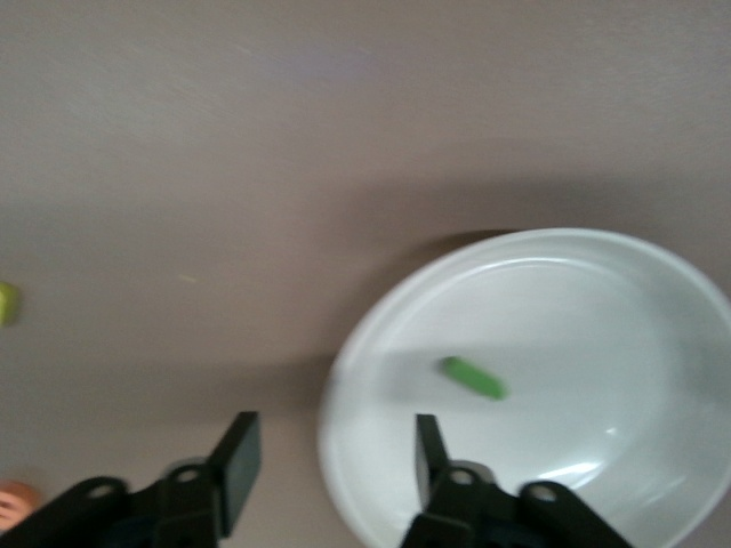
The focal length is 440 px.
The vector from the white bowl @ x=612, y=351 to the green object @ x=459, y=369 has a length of 0.08 m.
